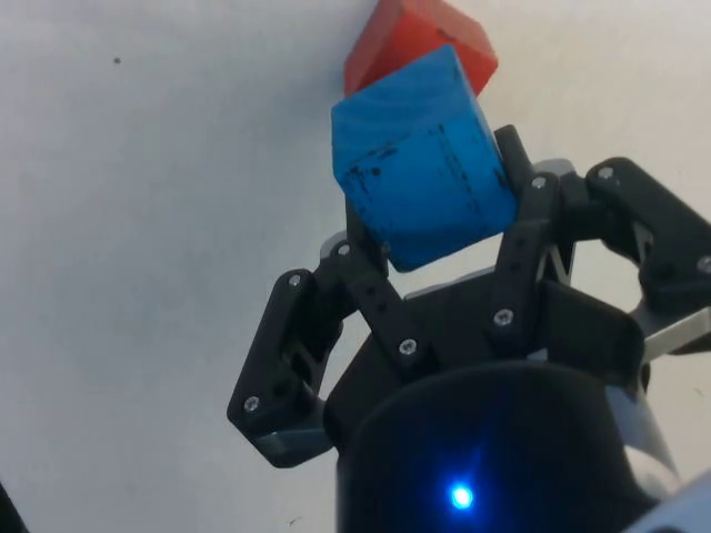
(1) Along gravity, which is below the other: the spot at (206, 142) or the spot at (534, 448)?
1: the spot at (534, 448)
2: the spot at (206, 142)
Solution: 2
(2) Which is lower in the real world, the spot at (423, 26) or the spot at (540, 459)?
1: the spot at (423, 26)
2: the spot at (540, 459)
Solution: 1
